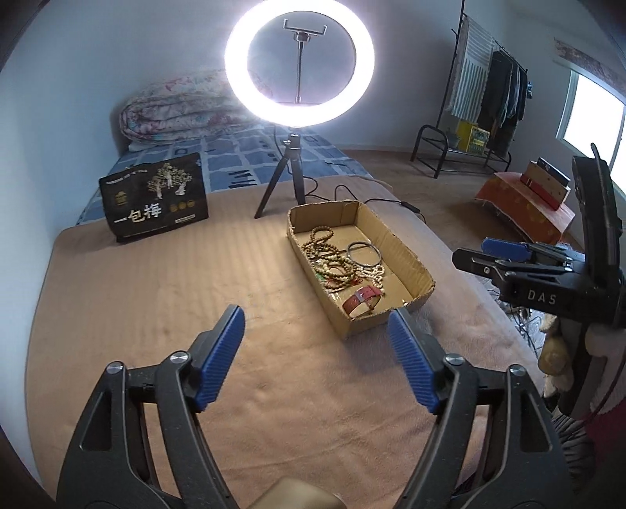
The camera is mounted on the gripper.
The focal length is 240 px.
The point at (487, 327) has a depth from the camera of 354 mm.
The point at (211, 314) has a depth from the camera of 333 mm.
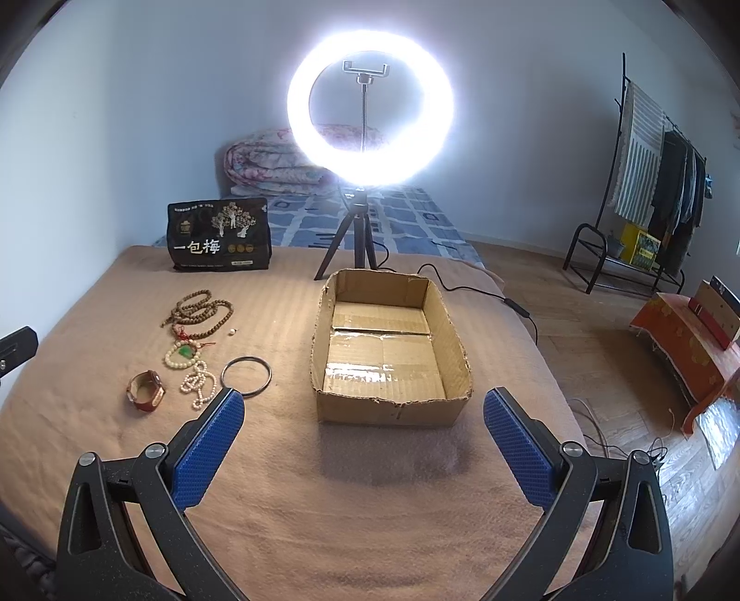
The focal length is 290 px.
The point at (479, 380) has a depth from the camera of 372 mm.
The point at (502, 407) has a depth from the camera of 89 mm.
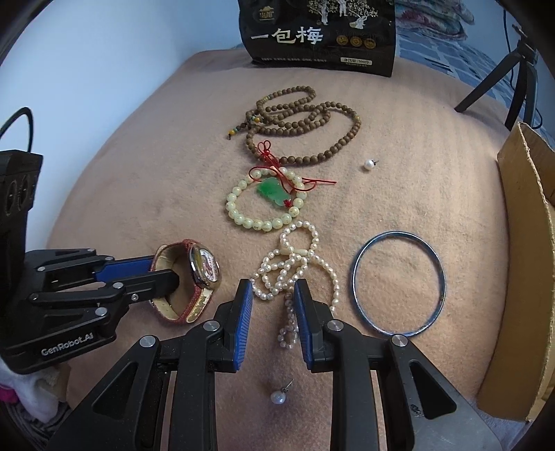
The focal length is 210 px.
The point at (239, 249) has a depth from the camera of 148 mm.
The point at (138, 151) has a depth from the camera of 245 mm.
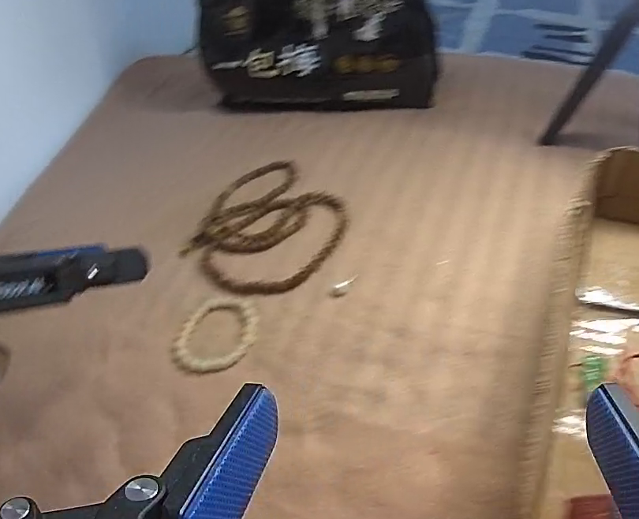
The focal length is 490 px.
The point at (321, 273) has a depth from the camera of 336 mm.
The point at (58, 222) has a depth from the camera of 469 mm.
